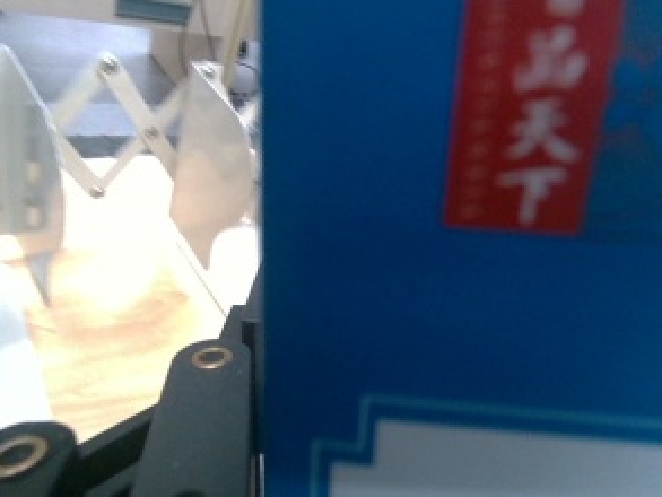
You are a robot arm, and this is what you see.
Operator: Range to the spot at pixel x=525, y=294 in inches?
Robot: 2in
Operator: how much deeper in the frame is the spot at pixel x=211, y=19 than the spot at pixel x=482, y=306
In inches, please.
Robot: 59in
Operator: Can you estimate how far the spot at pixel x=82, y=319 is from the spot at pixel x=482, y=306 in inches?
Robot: 13in
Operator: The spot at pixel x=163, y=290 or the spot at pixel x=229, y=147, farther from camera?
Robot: the spot at pixel x=163, y=290
